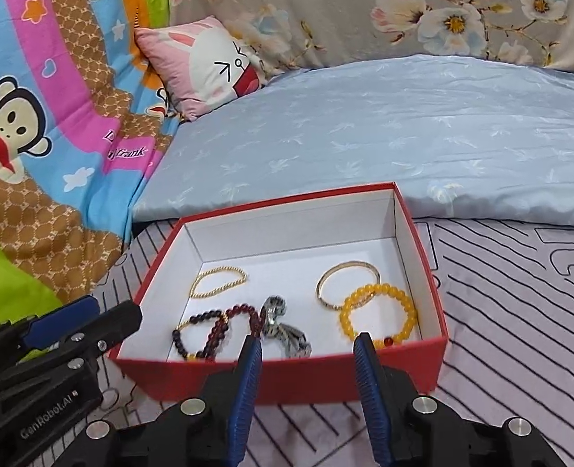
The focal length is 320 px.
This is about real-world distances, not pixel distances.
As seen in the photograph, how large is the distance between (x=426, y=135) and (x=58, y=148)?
2.131 feet

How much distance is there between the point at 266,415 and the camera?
0.204 m

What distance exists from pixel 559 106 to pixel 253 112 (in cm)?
75.1

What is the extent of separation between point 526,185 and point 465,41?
801 millimetres

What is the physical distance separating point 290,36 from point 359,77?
1.013ft

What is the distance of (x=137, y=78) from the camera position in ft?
2.470

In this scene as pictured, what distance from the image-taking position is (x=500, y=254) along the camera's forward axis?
0.267m

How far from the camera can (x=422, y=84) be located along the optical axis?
716mm

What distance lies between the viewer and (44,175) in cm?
44.7

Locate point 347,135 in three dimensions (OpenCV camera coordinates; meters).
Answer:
(0.094, -0.157, 0.498)

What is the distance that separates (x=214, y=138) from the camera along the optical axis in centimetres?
65.2

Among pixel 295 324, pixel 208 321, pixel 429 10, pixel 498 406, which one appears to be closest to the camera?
pixel 498 406

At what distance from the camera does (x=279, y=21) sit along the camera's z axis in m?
0.923

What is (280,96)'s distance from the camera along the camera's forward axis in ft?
2.736

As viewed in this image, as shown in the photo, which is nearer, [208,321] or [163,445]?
[163,445]

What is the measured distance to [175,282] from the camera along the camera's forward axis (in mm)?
311

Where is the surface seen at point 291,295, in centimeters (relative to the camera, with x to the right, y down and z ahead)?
(0.4, 5.7, 29.8)

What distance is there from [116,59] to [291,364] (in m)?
0.859

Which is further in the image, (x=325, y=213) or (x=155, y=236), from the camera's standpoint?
(x=155, y=236)

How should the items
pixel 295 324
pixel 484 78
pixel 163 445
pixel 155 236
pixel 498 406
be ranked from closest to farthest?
1. pixel 163 445
2. pixel 498 406
3. pixel 295 324
4. pixel 155 236
5. pixel 484 78

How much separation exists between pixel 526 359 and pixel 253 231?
28.3cm

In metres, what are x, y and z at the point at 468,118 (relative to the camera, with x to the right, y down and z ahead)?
(0.315, -0.213, 0.486)
